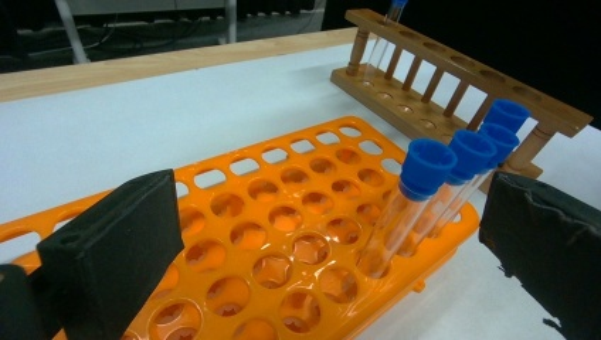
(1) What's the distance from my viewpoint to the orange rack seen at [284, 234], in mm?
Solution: 158
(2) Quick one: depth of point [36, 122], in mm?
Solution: 260
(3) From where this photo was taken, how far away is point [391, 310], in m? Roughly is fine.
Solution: 0.19
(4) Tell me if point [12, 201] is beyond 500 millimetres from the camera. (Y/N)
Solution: N
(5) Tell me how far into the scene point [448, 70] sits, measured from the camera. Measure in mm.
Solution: 269
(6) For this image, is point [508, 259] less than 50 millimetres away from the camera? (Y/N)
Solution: N
